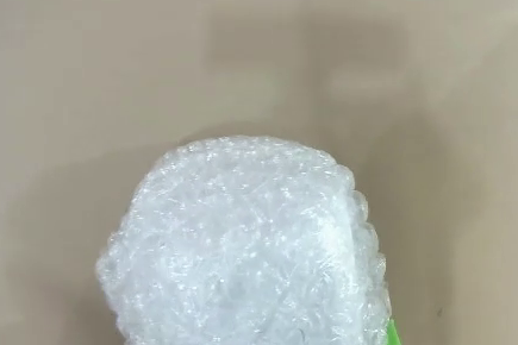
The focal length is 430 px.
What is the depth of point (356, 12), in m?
0.159
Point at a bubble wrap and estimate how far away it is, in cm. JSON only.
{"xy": [242, 264], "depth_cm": 9.8}
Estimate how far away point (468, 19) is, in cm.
16.2
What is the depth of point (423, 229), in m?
0.182
